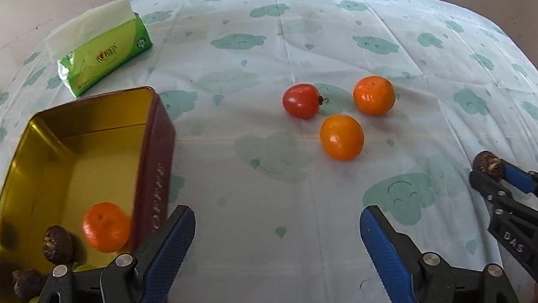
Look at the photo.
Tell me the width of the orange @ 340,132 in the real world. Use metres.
0.035 metres
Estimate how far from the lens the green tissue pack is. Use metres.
0.242 metres
